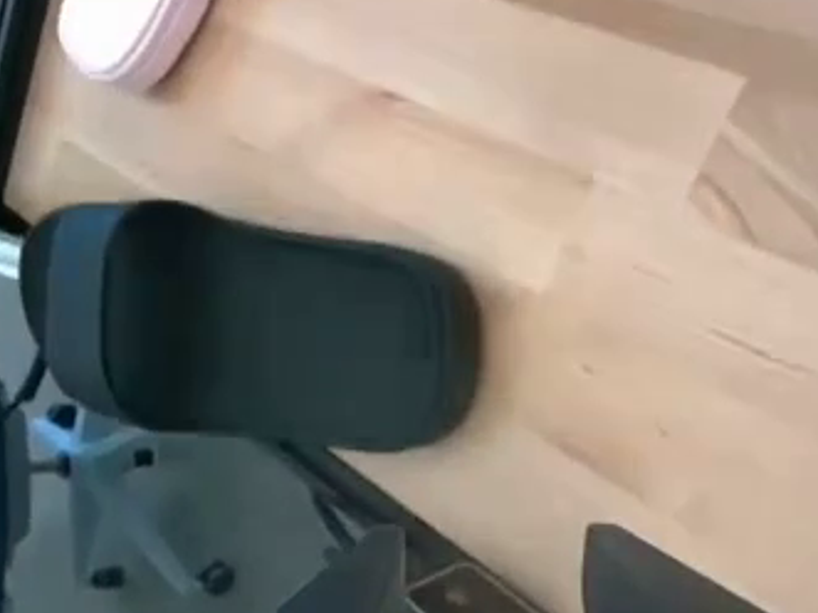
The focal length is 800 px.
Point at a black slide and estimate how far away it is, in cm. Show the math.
Location: (223, 325)
Edge pixels: (239, 433), (258, 226)
Span in the image = √((258 − 239)² + (433 − 226)²) = 208 px
True span ≈ 8.9 cm
Distance from the camera = focal length × true span ÷ span in the image = 800 × 8.9 ÷ 208 = 34.2 cm
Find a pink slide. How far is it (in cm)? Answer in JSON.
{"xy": [134, 3], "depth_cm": 37.8}
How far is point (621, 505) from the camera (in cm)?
28.4
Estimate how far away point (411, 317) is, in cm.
30.1
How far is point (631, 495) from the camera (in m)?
0.281
